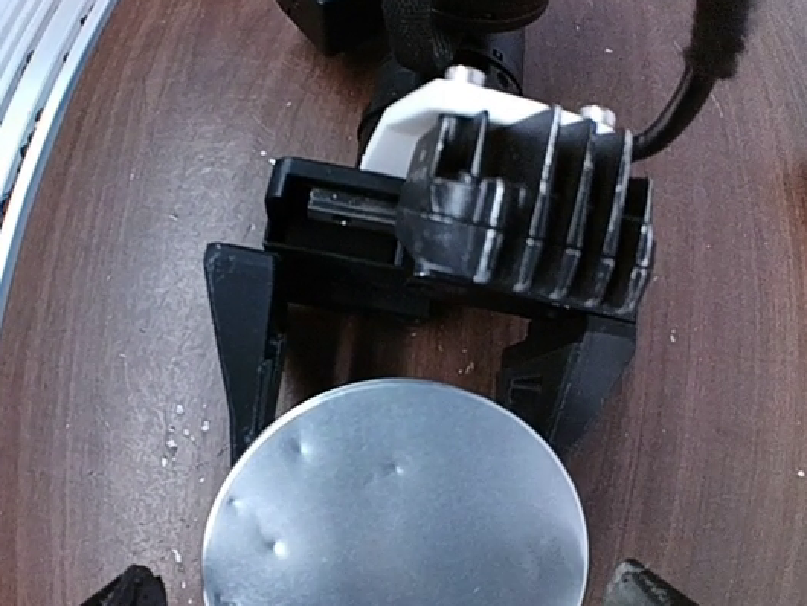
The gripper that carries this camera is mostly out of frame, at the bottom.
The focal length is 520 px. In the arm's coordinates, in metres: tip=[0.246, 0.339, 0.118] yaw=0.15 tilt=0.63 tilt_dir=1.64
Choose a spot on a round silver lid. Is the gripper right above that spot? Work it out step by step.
Round silver lid: pixel (394, 545)
Spot straight below the gripper: (384, 597)
Offset right in the picture ~ 0.003 m
Offset up in the picture ~ 0.012 m
Picture right, in the arm's axes = (cos(yaw), sin(yaw)) = (cos(0.15), sin(0.15)) = (0.989, 0.149)
Picture up, in the arm's axes = (-sin(yaw), cos(yaw)) = (-0.149, 0.989)
Move = offset right * picture right + offset up * picture up = 0.003 * (0.989, 0.149) + 0.012 * (-0.149, 0.989) = (0.001, 0.012) m
Goal = tip + move = (0.246, 0.339) + (0.001, 0.012) = (0.247, 0.351) m
Length of the move = sqrt(0.001**2 + 0.012**2) = 0.012 m
Lined up (within 0.02 m)? 0.012 < 0.02, so yes
